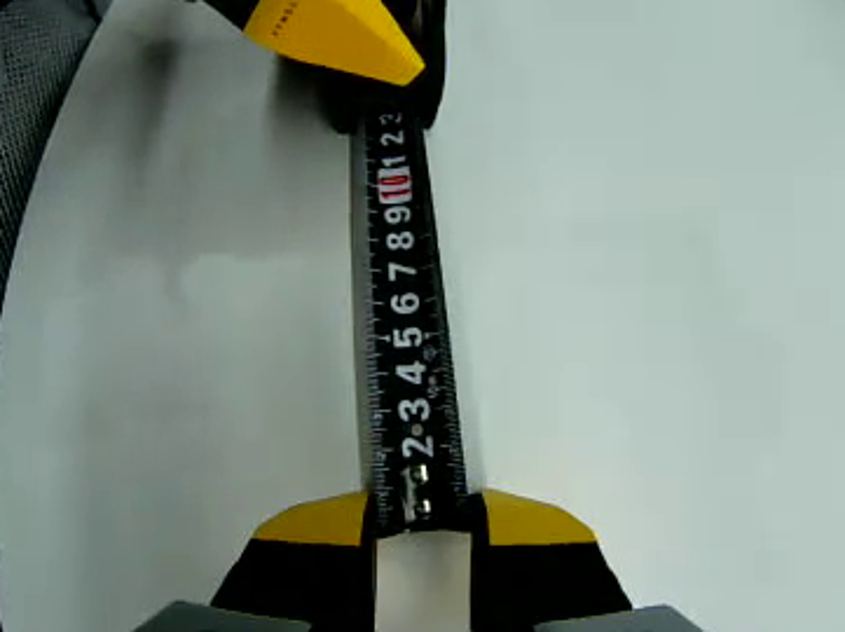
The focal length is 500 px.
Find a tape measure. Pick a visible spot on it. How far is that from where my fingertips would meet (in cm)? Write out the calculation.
Where the fingertips would meet: at (440, 471), depth ≈ 12.5 cm
Tape measure: at (415, 459), depth ≈ 10.9 cm
Ahead = object depth − fingertip depth = 10.9 − 12.5 = -1.6 cm
Right of the fingertips ≈ -0.6 cm
Down from the fingertips ≈ -1.1 cm
Total distance = √(ahead² + right² + down²) = √((-1.6)² + (-0.6)² + (-1.1)²) = 2.0 cm
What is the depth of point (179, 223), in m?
0.165
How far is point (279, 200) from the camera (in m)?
0.168
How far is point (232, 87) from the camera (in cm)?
19.4
